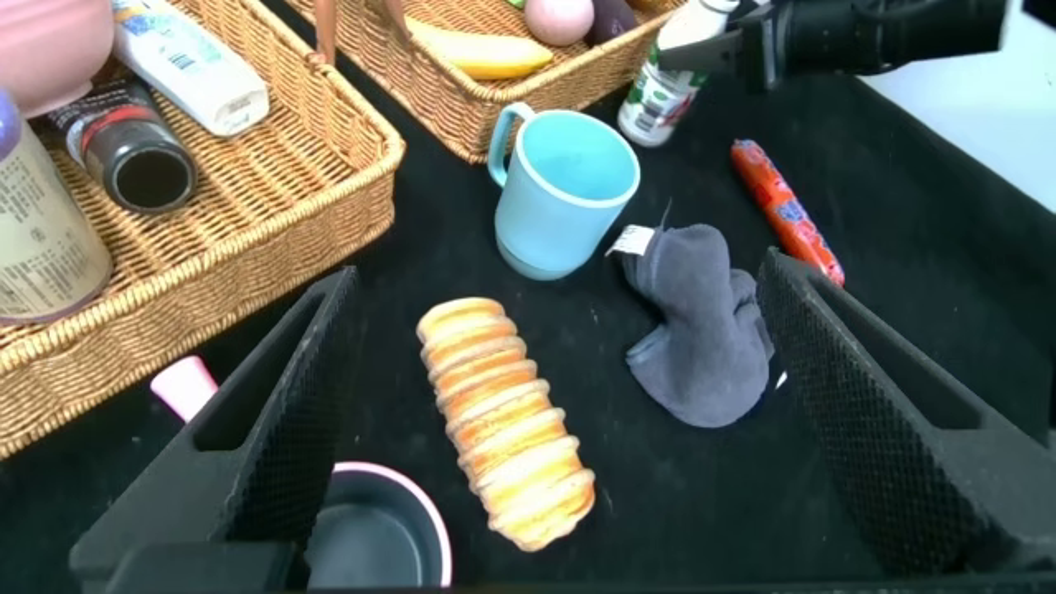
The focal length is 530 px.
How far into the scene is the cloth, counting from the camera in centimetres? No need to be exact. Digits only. 34
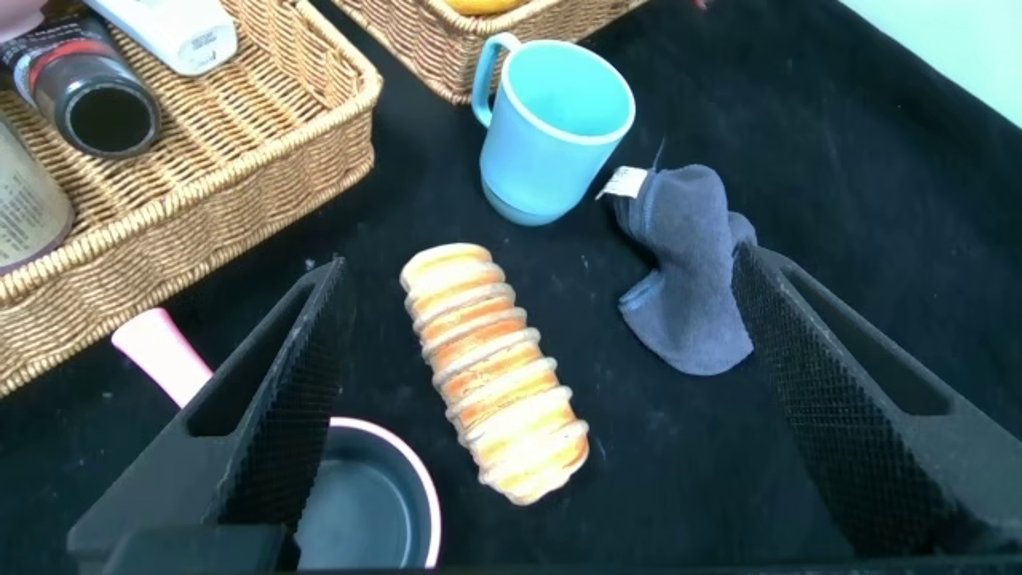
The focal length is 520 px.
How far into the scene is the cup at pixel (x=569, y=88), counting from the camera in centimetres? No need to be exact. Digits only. 32
